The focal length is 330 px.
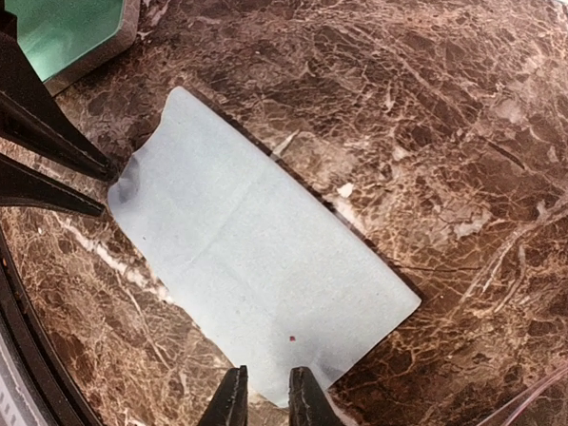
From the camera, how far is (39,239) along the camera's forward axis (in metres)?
0.166

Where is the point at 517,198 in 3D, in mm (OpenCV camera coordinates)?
(87, -6, 100)

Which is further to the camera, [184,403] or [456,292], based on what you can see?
[184,403]

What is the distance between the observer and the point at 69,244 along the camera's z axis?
0.156 meters

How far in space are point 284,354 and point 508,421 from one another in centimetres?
9.5

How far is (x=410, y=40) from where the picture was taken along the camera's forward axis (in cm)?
12.0

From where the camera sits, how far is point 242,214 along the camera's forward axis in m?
0.128

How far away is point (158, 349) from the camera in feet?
0.430

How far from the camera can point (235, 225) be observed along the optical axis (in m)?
0.128

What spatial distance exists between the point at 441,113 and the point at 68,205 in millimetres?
153

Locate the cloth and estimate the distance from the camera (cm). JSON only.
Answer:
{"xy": [257, 272], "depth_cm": 12.3}

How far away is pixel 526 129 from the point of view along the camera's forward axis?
0.102 metres

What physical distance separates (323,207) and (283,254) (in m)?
0.023

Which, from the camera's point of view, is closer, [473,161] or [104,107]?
[473,161]

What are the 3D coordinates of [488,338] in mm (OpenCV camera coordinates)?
(74, 45, 96)

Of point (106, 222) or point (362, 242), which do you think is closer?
point (362, 242)

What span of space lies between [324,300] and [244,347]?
0.123 feet

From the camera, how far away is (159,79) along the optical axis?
0.154 metres
